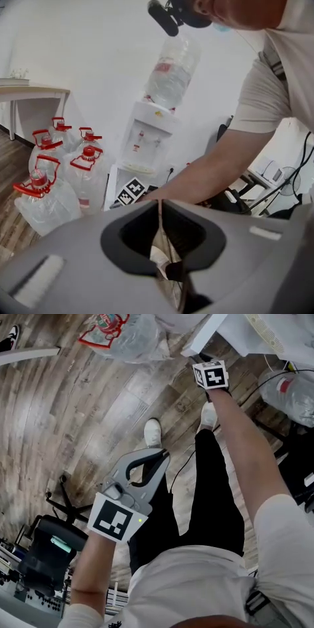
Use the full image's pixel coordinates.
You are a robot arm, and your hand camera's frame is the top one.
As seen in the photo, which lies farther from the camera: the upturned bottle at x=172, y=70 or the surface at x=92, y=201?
the surface at x=92, y=201
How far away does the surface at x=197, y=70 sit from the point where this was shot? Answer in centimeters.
roughly 66.9 centimeters
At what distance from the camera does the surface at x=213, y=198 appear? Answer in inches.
roughly 30.0 inches
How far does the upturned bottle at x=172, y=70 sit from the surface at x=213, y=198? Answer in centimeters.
roughly 98.8 centimeters
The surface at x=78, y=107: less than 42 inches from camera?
yes
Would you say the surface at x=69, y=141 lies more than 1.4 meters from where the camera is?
no
